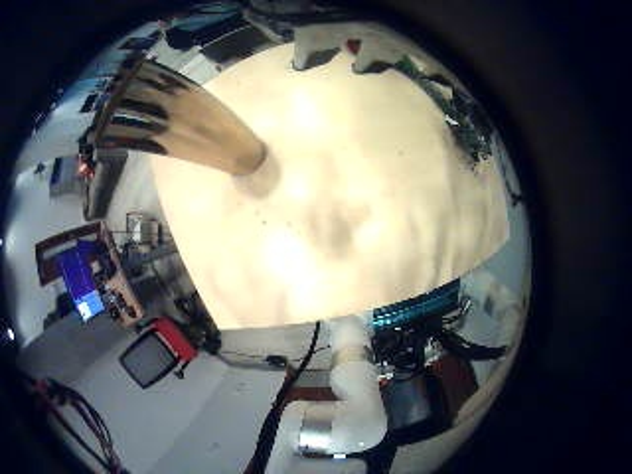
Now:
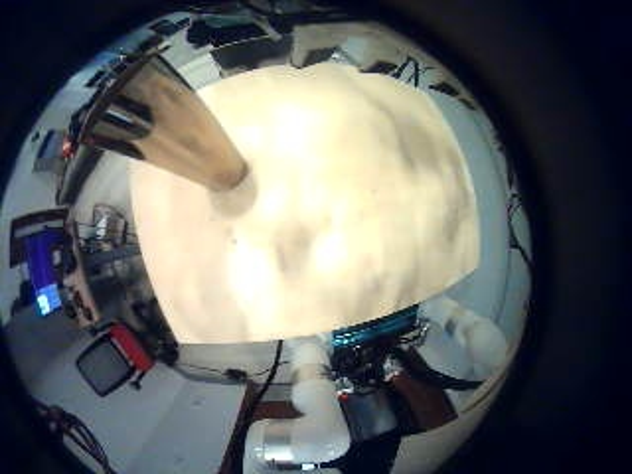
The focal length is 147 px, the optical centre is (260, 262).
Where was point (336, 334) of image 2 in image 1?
[377, 314]
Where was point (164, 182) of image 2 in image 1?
[190, 178]
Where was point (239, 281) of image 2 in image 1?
[275, 262]
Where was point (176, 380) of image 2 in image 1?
[219, 367]
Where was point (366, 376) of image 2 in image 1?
[406, 360]
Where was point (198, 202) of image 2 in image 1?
[225, 190]
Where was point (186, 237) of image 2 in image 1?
[219, 226]
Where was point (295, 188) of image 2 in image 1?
[319, 161]
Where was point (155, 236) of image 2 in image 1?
[189, 229]
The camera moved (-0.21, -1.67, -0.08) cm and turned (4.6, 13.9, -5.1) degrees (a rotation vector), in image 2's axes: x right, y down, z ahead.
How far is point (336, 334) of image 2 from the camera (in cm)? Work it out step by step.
In image 1: (377, 314)
Lens distortion: too large to triangulate
Depth ≈ 39.3 cm
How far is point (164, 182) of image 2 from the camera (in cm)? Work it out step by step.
In image 1: (190, 178)
Lens distortion: too large to triangulate
Depth ≈ 30.5 cm
